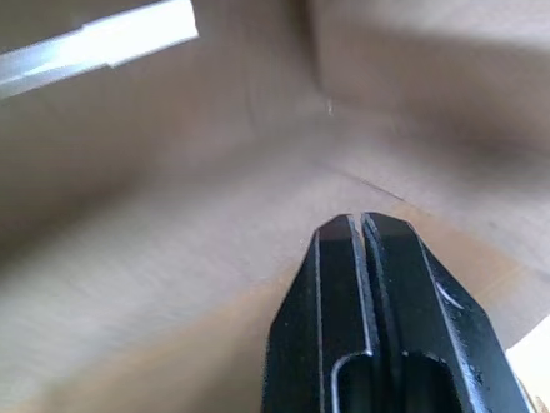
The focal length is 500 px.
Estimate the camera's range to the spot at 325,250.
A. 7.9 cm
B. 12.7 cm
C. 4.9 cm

A. 7.9 cm

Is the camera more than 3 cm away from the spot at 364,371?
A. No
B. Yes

B. Yes

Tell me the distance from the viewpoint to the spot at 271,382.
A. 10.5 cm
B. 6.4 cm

B. 6.4 cm

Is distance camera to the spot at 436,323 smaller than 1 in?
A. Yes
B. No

B. No

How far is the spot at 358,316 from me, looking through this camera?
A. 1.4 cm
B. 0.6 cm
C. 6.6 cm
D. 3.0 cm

C. 6.6 cm

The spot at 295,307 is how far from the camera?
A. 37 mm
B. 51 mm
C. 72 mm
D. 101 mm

C. 72 mm

